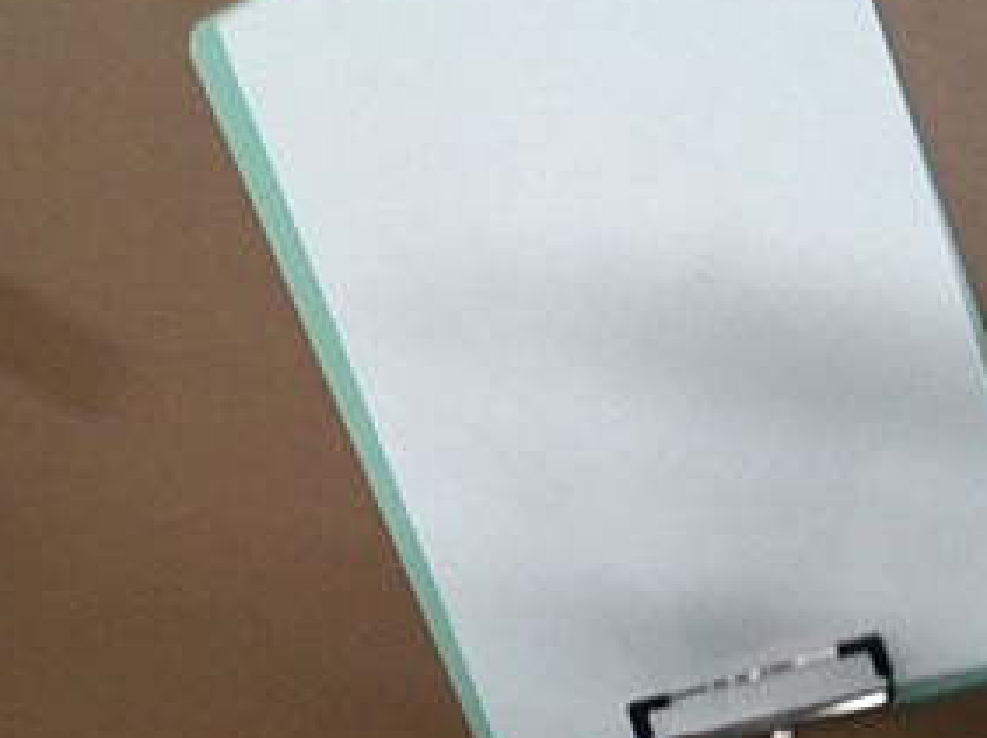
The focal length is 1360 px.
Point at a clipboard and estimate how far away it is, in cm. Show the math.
Position in the image: (575, 141)
Opposite edges: (331, 381), (932, 181)
Span in pixels = sqrt((932 - 331)^2 + (381 - 181)^2) = 633 px
Real span ≈ 21.9 cm
Distance = focal length * real span / span in pixels = 1360 * 21.9 / 633 = 47.1 cm
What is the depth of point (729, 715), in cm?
48.2
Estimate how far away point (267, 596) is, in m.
0.536
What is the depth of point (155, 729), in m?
0.572
